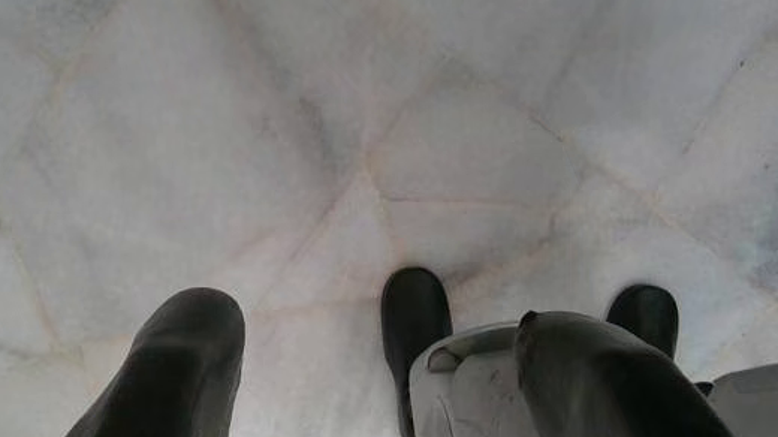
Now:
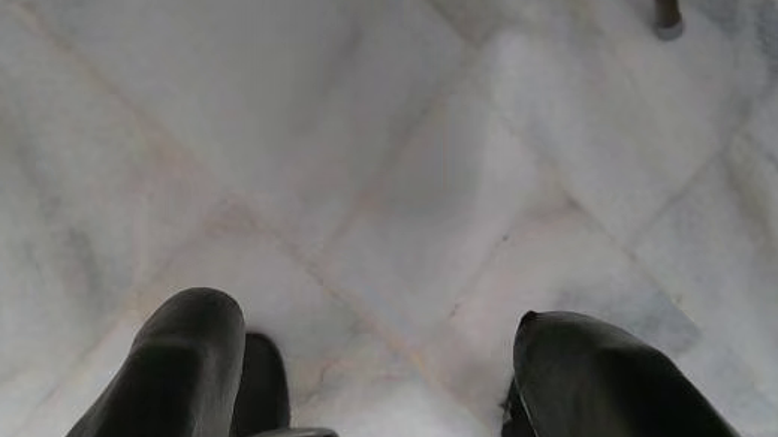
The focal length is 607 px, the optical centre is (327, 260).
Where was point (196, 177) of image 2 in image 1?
[413, 35]
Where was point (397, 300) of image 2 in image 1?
[625, 140]
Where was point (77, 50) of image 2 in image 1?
out of view
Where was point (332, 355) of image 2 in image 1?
[561, 201]
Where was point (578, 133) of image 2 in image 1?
out of view
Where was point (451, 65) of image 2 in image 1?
out of view
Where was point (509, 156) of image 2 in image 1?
out of view
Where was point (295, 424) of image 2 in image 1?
[528, 272]
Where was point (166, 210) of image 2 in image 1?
[387, 70]
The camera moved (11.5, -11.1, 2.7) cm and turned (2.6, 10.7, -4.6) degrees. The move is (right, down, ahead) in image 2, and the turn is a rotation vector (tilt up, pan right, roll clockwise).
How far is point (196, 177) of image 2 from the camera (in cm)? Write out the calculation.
Same point in image 1: (413, 35)
Lens distortion: small
With the camera's turn undone = (413, 35) rotated by (-2.6, -10.7, 4.6) degrees = (315, 71)
Parallax in x = 315 - 196 = 119 px
Pixels from centre = 315 - 327 = -12 px
Depth = (focal length * move right - pixels from centre * move ahead) / parallax = (607 * 11.5 - (-12) * 2.7) / 119 = (6980.5 - (-32.4)) / 119 = 7012.9 / 119 = 58.9 cm
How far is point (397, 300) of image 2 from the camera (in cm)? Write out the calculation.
Same point in image 1: (625, 140)
Lens distortion: small
With the camera's turn undone = (625, 140) rotated by (-2.6, -10.7, 4.6) degrees = (500, 194)
Parallax in y = 194 - 300 = -106 px
Pixels from centre = 194 - 260 = -66 px
Depth = (focal length * move down - pixels from centre * move ahead) / parallax = (607 * (-11.1) - (-66) * 2.7) / (-106) = (-6737.7 - (-178.2)) / (-106) = -6559.5 / (-106) = 61.9 cm
